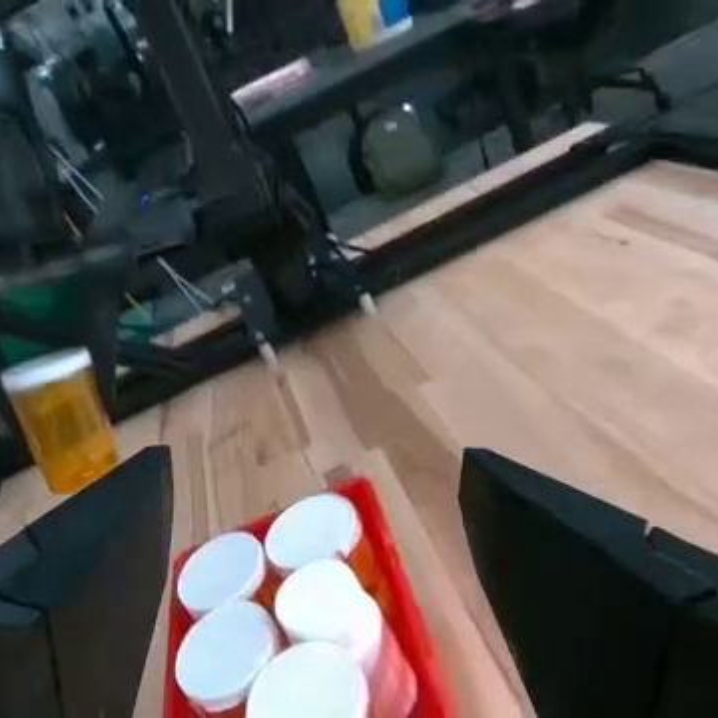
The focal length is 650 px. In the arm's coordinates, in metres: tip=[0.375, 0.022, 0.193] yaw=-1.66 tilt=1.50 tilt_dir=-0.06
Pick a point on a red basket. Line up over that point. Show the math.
Red basket: at (409, 645)
Spot straight below the gripper: below the picture
Offset right in the picture: about -0.026 m
Offset up in the picture: about 0.097 m
Picture right, in the arm's axes = (cos(yaw), sin(yaw)) = (cos(-1.66), sin(-1.66)) = (-0.089, -0.996)
Picture up, in the arm's axes = (-sin(yaw), cos(yaw)) = (0.996, -0.089)
Move = offset right * picture right + offset up * picture up = -0.026 * (-0.089, -0.996) + 0.097 * (0.996, -0.089) = (0.099, 0.017) m
Goal = tip + move = (0.375, 0.022) + (0.099, 0.017) = (0.474, 0.039) m
Length of the move = sqrt(0.099^2 + 0.017^2) = 0.100 m
Lined up before the move (within 0.02 m)? 0.100 >= 0.02, so no
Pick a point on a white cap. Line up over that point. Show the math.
White cap: at (228, 647)
Spot straight below the gripper: below the picture
Offset right in the picture: about -0.093 m
Offset up in the picture: about 0.098 m
Picture right, in the arm's axes = (cos(yaw), sin(yaw)) = (cos(-1.66), sin(-1.66)) = (-0.089, -0.996)
Picture up, in the arm's axes = (-sin(yaw), cos(yaw)) = (0.996, -0.089)
Move = offset right * picture right + offset up * picture up = -0.093 * (-0.089, -0.996) + 0.098 * (0.996, -0.089) = (0.106, 0.084) m
Goal = tip + move = (0.375, 0.022) + (0.106, 0.084) = (0.481, 0.106) m
Length of the move = sqrt(0.106^2 + 0.084^2) = 0.135 m
Lined up before the move (within 0.02 m)? 0.135 >= 0.02, so no
